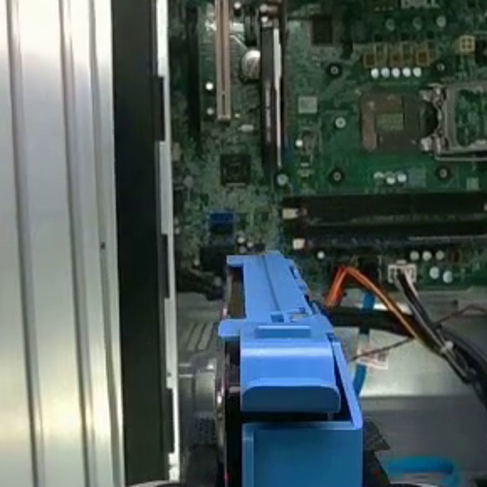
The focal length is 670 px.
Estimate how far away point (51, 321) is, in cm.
49.9
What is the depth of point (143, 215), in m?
0.320
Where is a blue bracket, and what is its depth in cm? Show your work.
Pixel: (301, 460)
Edges: (246, 420), (358, 408)
Size in pixels = sqrt((358 - 246)^2 + (420 - 408)^2) = 113 px
True size: about 2.0 cm
Depth = focal length * true size / size in pixels = 670 * 2.0 / 113 = 11.9 cm
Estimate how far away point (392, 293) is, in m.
0.443
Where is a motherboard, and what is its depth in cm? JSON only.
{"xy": [350, 111], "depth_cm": 47.0}
